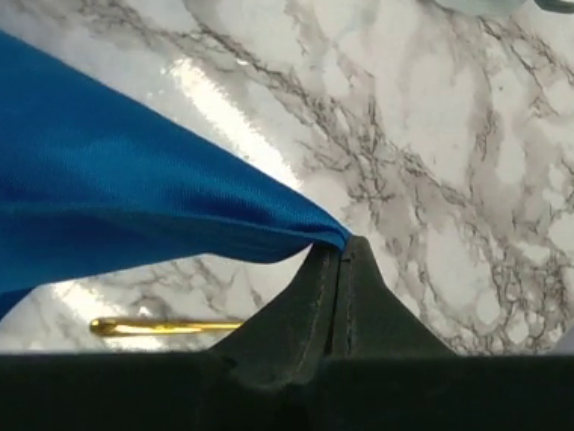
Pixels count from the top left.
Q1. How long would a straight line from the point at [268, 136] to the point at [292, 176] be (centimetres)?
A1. Approx. 3.3 cm

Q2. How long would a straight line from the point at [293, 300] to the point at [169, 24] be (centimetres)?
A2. Approx. 30.5 cm

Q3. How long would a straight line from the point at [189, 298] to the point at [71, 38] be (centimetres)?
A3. Approx. 17.9 cm

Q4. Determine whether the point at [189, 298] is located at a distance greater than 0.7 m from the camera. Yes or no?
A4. No

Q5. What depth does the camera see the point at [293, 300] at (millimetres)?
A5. Approx. 102 mm

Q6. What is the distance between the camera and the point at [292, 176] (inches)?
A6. Approx. 16.3 in

